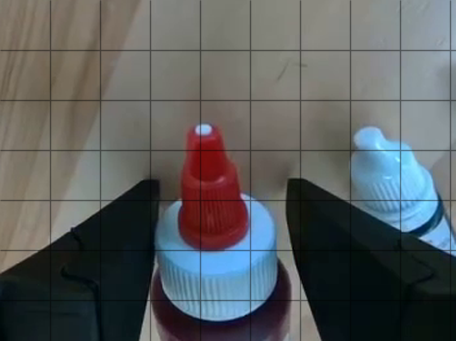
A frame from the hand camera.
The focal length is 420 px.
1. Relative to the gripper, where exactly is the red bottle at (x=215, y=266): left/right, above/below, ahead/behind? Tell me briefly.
Roughly 0.4 centimeters left, 0.2 centimeters down and 2.4 centimeters back.
